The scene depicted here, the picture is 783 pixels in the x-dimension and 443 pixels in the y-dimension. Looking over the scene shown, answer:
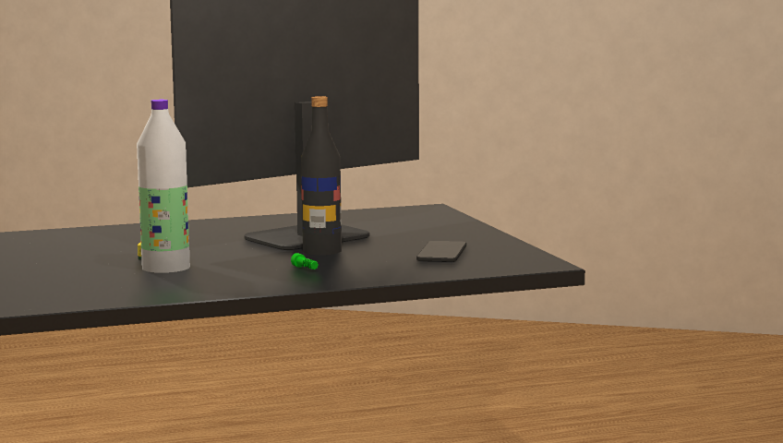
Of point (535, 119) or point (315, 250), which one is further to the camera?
point (535, 119)

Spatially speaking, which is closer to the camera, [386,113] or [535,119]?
[386,113]

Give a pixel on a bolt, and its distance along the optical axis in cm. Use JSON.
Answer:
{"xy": [303, 261], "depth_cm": 250.9}

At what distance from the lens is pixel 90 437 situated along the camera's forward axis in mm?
3818

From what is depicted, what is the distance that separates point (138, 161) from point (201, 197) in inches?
110.06

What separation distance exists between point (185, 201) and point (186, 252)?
9.4 cm

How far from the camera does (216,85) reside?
8.596ft

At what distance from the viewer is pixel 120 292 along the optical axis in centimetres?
235.3

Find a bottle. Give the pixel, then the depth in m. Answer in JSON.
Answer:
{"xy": [162, 194], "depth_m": 2.473}

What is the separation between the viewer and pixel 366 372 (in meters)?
4.401

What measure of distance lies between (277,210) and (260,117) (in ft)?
8.250

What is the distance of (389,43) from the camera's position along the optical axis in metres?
2.867

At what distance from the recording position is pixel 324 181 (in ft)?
8.575

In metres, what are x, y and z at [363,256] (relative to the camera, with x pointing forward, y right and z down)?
(2.627, -0.054, 0.066)

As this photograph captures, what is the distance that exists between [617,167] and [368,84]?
2165 millimetres

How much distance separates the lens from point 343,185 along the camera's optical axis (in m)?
5.111

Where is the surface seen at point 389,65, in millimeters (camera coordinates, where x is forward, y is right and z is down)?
(2874, -5, -329)

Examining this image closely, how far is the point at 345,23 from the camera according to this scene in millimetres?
2790

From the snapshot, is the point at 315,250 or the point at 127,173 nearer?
the point at 315,250
